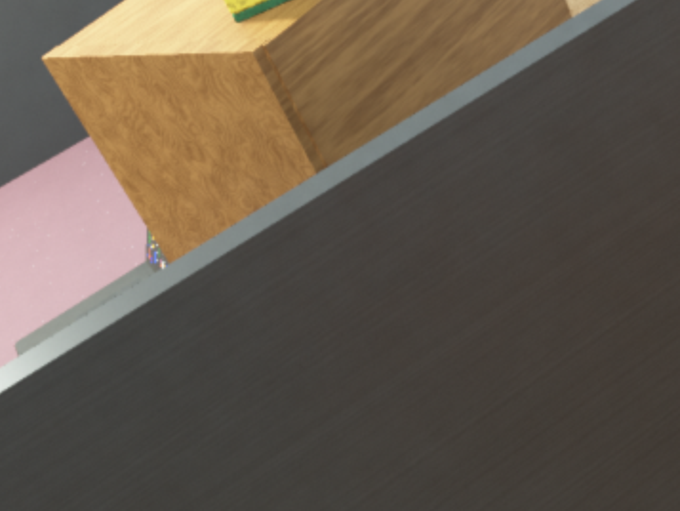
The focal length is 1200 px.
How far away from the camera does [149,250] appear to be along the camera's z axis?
192.1 cm

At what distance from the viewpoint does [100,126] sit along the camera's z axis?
2.953ft

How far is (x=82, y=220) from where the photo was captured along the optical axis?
2.23m

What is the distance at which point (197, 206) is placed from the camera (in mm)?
882

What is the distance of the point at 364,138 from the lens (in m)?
0.76

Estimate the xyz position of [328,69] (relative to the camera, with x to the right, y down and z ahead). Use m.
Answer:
(-0.007, -0.114, 0.738)

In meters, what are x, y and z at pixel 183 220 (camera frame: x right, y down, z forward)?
(-0.116, -0.027, 0.911)

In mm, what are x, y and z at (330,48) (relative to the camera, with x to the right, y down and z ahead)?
(-6, -127, 738)

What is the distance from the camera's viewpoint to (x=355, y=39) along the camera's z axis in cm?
75.0

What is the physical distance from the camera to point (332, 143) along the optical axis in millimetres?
747

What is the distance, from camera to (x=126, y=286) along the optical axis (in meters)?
1.90

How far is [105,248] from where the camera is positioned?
2.08 m
